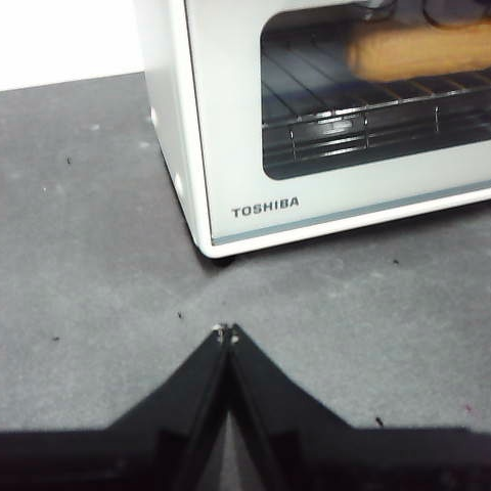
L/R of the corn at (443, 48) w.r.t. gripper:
right
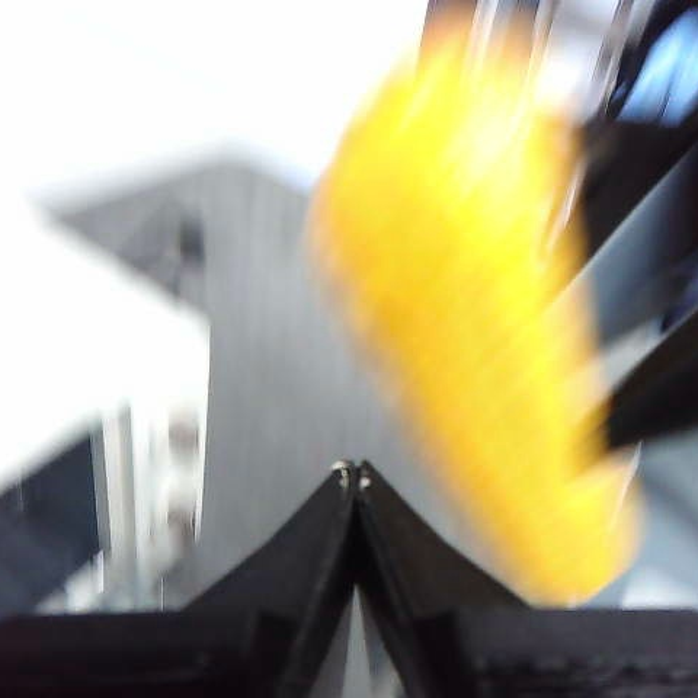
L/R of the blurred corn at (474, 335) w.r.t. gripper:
right
